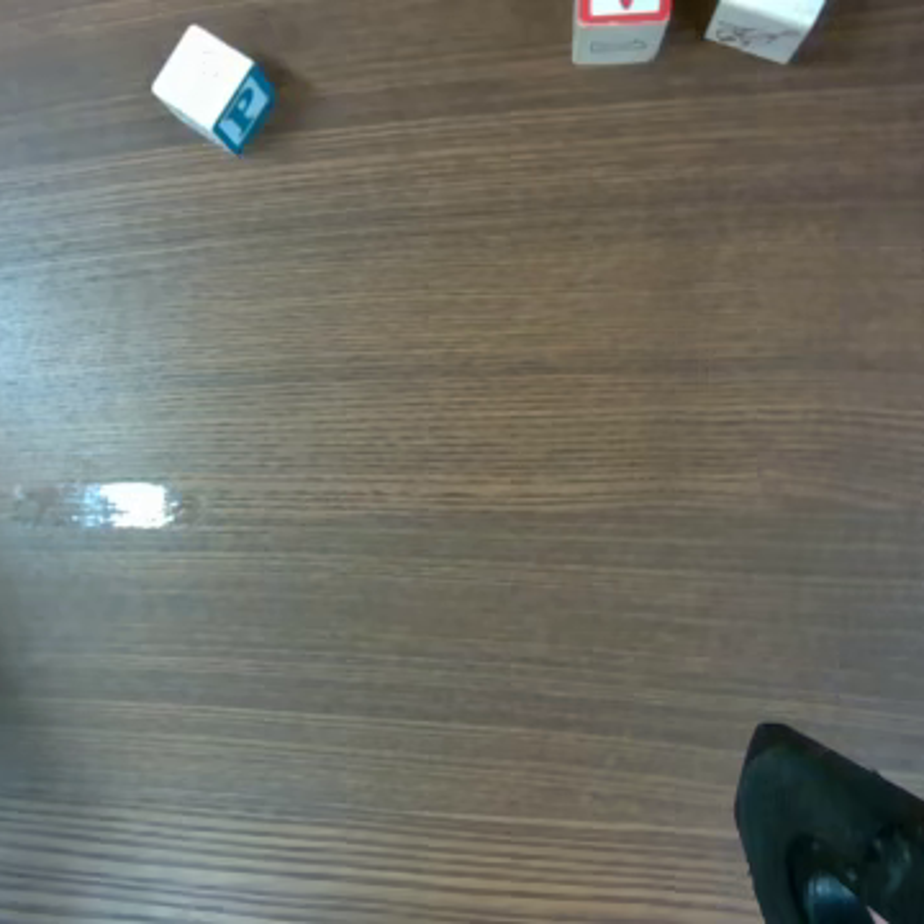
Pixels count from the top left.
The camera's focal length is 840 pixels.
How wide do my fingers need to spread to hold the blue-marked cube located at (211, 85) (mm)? 41mm
